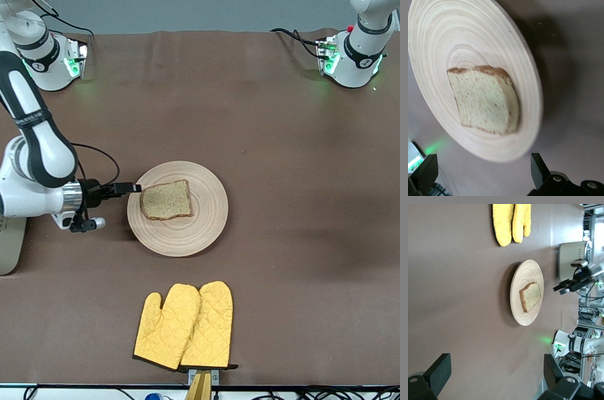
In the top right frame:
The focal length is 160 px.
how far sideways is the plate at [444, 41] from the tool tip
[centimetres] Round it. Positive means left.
+8

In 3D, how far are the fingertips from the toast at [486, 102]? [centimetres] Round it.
10

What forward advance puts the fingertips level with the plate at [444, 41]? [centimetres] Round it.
13

